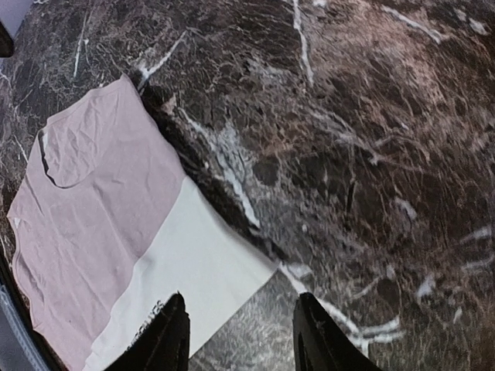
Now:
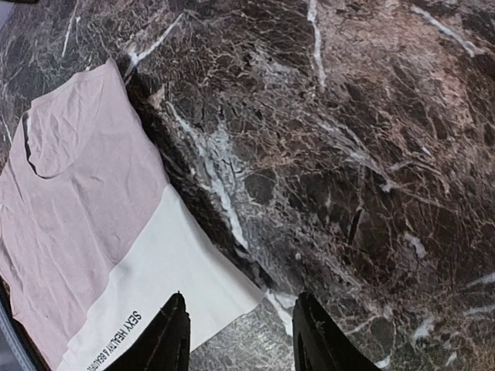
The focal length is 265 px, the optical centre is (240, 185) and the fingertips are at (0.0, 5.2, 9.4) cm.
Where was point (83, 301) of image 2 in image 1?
[106, 299]
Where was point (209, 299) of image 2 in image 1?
[229, 278]
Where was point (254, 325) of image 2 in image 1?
[271, 298]
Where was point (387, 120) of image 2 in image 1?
[367, 104]
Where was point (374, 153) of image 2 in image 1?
[360, 132]
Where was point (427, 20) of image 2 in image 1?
[395, 16]
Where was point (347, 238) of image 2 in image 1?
[345, 207]
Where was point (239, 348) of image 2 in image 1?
[259, 322]
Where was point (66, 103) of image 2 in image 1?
[83, 117]
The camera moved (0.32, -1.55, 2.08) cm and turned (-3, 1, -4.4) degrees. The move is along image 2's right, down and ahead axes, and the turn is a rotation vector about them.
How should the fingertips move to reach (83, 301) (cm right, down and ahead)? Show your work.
Match in image 1: (106, 299)
Lens distortion: too large to triangulate
Depth ≈ 18.0 cm
Right of the camera ≈ -13.1 cm
Down from the camera ≈ 9.6 cm
From the fingertips = (right, down, depth) - fingertips = (-13.1, 9.6, 18.0) - (0.0, 5.2, 9.4) = (-13.1, 4.4, 8.6) cm
Between the fingers? no
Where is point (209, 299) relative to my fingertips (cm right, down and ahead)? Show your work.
Match in image 1: (229, 278)
Lens distortion: too large to triangulate
Depth ≈ 13.8 cm
Right of the camera ≈ -1.7 cm
Down from the camera ≈ 6.4 cm
From the fingertips = (right, down, depth) - fingertips = (-1.7, 6.4, 13.8) - (0.0, 5.2, 9.4) = (-1.7, 1.2, 4.4) cm
Between the fingers? no
